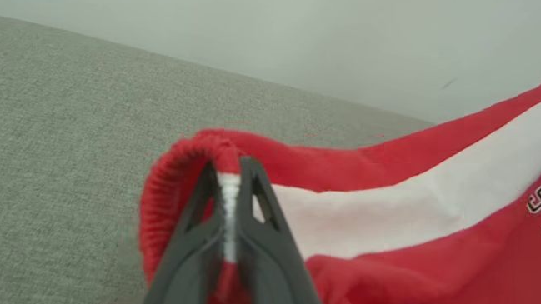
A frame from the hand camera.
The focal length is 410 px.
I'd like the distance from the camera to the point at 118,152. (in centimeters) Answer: Somewhere near 19.3 centimeters.
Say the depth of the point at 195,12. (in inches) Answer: The point at 195,12 sits about 17.0 inches away.
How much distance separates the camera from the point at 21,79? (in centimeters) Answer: About 22.2 centimeters from the camera.
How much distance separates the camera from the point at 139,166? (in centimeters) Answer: That's 19.1 centimeters.
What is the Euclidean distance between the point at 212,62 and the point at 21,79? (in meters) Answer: About 0.265 meters apart.
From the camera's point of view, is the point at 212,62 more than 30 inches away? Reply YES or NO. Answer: NO
